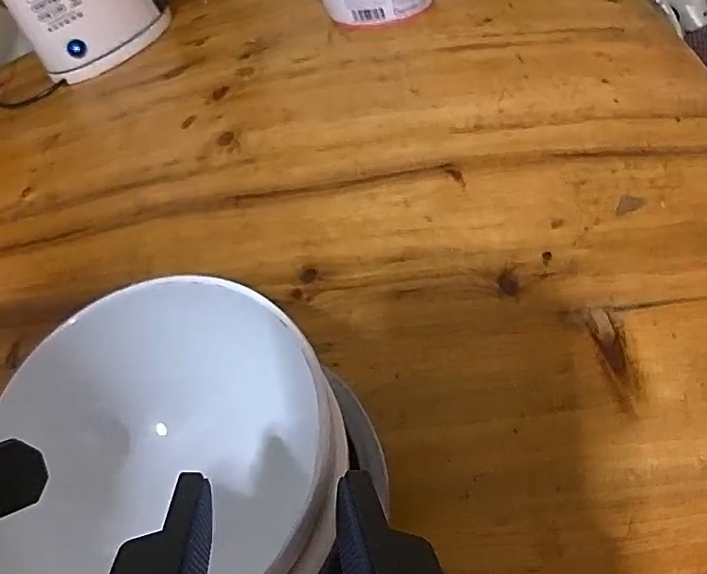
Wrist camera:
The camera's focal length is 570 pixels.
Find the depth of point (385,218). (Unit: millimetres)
Approx. 274 millimetres.
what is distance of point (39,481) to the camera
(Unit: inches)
Approx. 5.0 inches.
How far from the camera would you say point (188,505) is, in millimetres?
Approx. 99 millimetres.
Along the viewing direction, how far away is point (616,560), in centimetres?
Approx. 15.7 centimetres.
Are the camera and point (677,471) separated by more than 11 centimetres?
Yes.
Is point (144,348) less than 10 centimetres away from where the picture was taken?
No.
